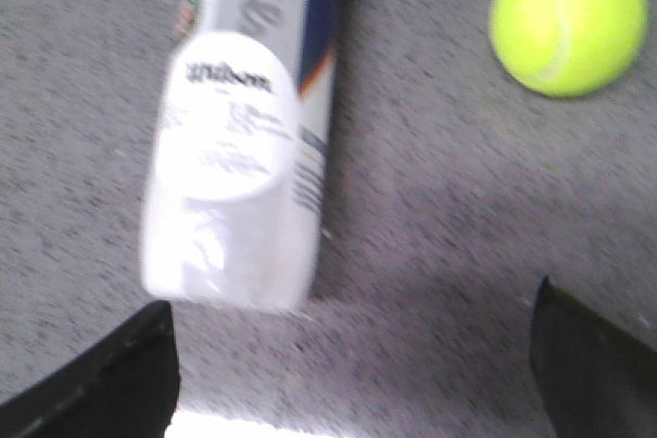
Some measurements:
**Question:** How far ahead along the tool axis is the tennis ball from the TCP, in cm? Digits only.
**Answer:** 13.9

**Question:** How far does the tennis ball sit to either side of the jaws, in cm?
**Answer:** 9.3 to the right

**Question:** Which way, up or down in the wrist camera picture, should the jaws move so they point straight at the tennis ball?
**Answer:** up

